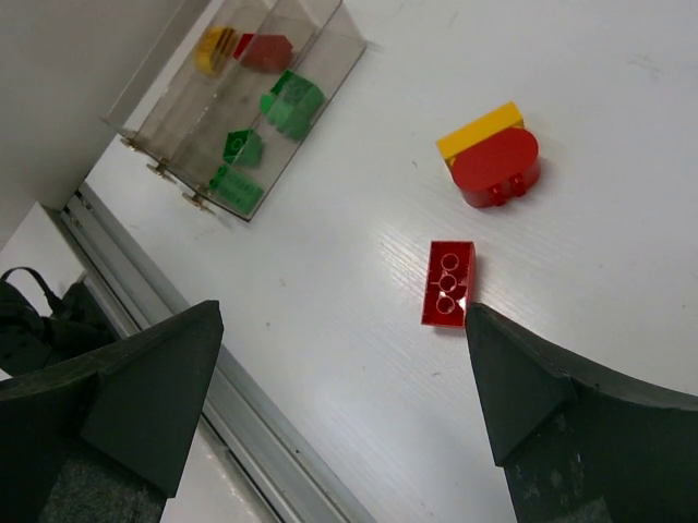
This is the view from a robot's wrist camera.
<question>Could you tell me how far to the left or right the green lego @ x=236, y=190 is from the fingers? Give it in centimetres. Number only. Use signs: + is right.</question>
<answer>-11.2</answer>
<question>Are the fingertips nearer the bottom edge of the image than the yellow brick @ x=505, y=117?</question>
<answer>yes</answer>
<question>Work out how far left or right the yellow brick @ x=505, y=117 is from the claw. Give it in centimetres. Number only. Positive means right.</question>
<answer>11.3</answer>
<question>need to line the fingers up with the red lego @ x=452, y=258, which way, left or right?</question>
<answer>right</answer>
